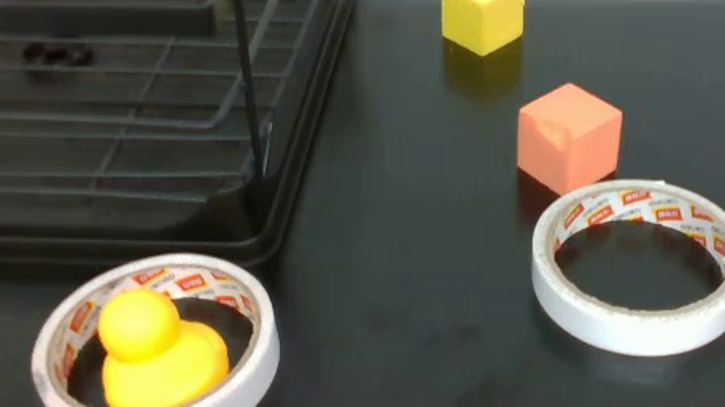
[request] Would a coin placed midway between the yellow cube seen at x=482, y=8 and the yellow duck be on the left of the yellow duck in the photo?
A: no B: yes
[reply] A: no
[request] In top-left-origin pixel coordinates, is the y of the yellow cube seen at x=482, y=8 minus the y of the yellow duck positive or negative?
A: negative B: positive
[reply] A: negative
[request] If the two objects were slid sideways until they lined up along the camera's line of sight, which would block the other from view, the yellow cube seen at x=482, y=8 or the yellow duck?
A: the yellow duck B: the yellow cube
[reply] A: the yellow duck
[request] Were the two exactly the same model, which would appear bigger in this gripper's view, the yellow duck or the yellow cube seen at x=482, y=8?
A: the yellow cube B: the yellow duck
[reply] B: the yellow duck
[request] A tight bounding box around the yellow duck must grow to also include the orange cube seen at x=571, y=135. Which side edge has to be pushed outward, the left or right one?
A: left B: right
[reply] B: right
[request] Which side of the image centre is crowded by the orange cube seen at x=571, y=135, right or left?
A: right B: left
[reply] A: right
